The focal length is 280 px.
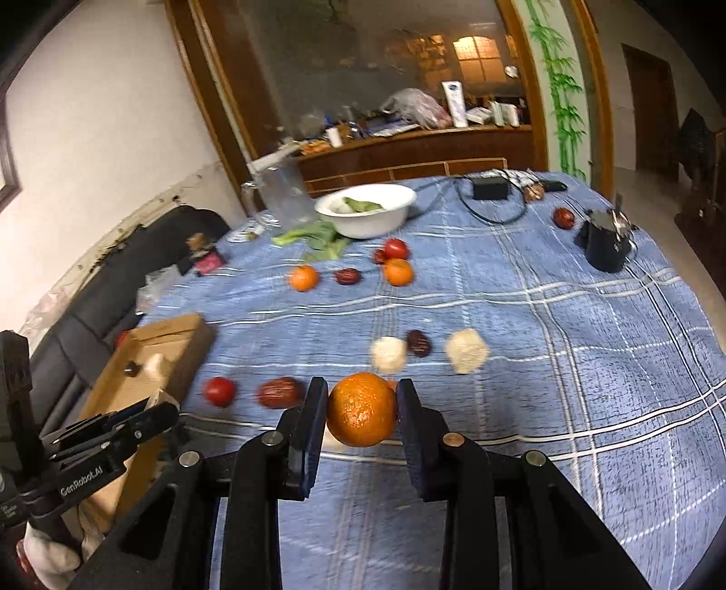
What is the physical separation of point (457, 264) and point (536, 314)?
0.381 feet

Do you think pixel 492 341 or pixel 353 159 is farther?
pixel 353 159

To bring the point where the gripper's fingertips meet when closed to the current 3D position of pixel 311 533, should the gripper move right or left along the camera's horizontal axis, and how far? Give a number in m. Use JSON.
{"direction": "left", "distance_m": 0.032}

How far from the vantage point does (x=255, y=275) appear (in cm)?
43.3

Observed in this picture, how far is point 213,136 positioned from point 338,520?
1.67 metres

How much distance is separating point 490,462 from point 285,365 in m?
0.23

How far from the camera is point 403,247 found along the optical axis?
336 mm

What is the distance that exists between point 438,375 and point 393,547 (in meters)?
0.13

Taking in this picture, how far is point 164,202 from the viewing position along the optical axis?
1186 millimetres

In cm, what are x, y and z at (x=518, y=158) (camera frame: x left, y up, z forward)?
(-50.9, 49.2, 67.7)

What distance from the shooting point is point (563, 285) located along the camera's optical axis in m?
0.23

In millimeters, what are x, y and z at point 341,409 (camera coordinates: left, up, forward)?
(7, -39, 109)

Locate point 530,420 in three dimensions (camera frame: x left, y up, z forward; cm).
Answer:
(-11.8, -7.4, 15.6)

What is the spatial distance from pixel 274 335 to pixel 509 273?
27.1 cm

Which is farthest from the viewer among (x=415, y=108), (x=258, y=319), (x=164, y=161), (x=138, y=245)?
(x=164, y=161)

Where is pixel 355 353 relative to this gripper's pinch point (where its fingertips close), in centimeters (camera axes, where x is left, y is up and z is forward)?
(0.4, 0.0, 12.4)

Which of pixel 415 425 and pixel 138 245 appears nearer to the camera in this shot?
pixel 415 425

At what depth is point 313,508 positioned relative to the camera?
0.505ft

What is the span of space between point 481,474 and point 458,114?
3.119 ft

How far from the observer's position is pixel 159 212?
117.2cm

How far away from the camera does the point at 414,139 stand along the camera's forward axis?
2.511 feet

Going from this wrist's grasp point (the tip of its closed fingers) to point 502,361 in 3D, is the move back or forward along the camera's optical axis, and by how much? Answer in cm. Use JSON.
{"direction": "forward", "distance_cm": 6.9}

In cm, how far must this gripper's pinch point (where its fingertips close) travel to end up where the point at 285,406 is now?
11.7

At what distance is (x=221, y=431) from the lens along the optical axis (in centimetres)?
22.1

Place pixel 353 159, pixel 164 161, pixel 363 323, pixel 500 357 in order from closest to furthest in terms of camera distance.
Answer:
1. pixel 500 357
2. pixel 363 323
3. pixel 353 159
4. pixel 164 161

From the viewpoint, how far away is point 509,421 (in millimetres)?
162

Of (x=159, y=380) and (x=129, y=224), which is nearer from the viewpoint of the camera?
(x=159, y=380)
